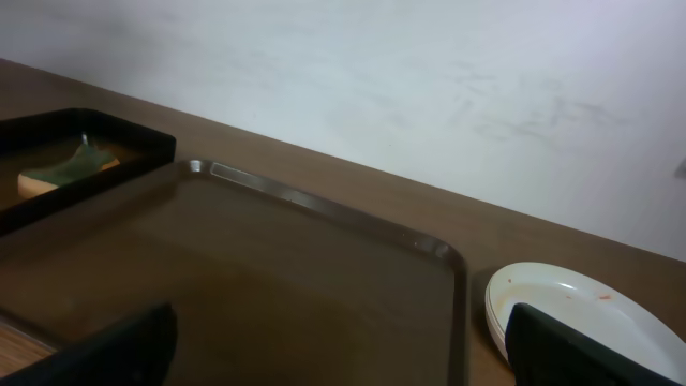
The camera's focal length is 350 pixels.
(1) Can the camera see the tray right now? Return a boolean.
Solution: True
